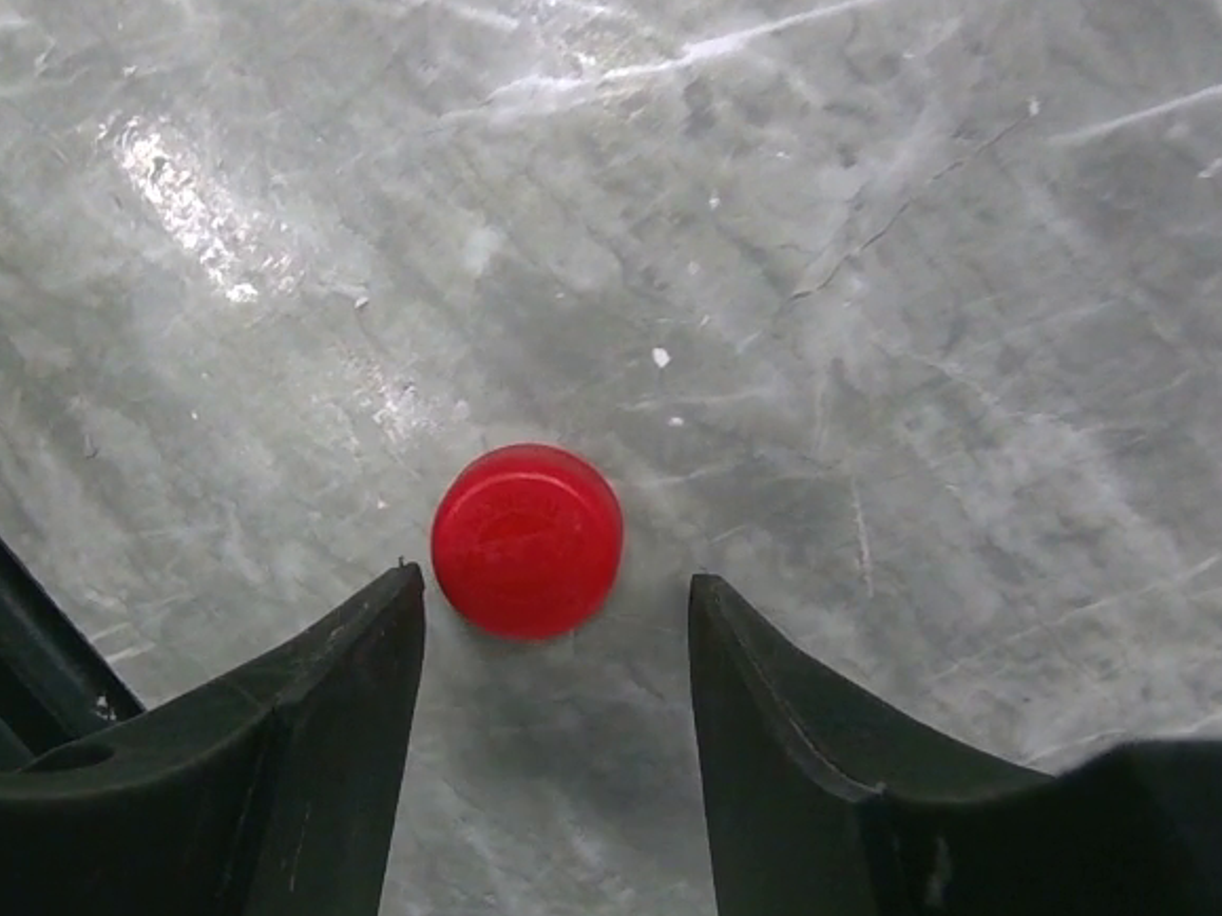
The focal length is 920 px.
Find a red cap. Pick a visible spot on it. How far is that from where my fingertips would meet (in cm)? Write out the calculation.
Where the fingertips would meet: at (550, 590), depth ≈ 14.9 cm
Red cap: at (528, 526), depth ≈ 14.7 cm
Forward = object depth - fingertip depth = 14.7 - 14.9 = -0.2 cm
Right of the fingertips ≈ -0.4 cm
Down from the fingertips ≈ -1.0 cm
Total distance = √(forward² + right² + down²) = √((-0.2)² + (-0.4)² + (-1.0)²) = 1.1 cm
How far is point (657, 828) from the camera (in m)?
0.173
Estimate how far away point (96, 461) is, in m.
0.162
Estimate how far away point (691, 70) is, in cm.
14.1
